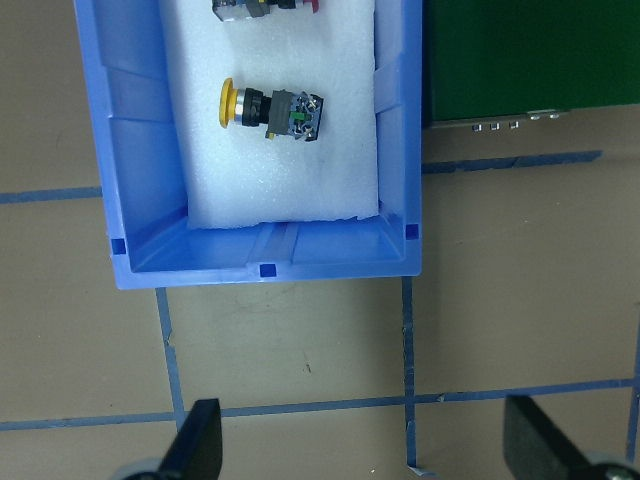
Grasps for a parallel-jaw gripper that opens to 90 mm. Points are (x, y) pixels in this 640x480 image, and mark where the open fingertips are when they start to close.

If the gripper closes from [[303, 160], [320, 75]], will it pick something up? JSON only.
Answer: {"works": true}

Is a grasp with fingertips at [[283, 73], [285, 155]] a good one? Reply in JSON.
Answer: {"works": false, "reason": "blocked"}

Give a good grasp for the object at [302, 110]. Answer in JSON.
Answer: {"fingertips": [[221, 130], [324, 91]]}

